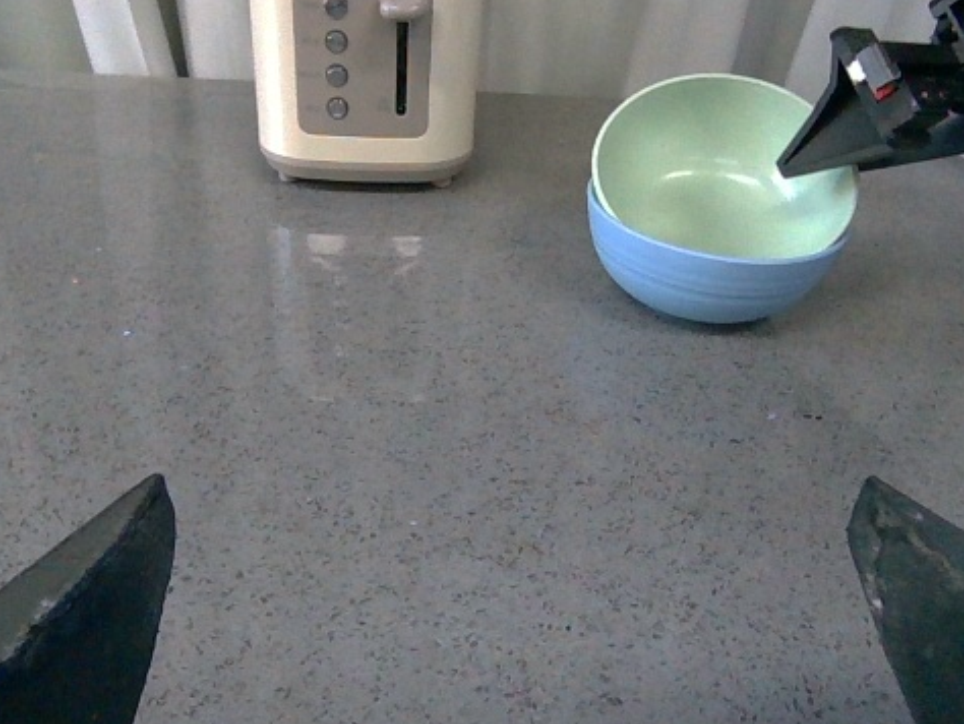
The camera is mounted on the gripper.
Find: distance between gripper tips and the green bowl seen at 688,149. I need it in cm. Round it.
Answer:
The green bowl seen at 688,149 is 41 centimeters away.
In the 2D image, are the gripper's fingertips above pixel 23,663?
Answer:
Yes.
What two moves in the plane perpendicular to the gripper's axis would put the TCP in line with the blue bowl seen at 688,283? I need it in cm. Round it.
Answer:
The in-plane displacement from the gripper axis to the blue bowl seen at 688,283 amounts to 12 centimeters to the right and 10 centimeters down.
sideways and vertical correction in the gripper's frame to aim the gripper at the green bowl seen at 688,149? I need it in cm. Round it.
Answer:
You'd move 14 centimeters to the right and 7 centimeters down.
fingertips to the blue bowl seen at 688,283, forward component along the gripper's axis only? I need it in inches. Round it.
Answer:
It's 11 inches.
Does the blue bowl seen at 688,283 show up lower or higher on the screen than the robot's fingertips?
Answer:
In the photo, the blue bowl seen at 688,283 appears higher than the robot's fingertips.
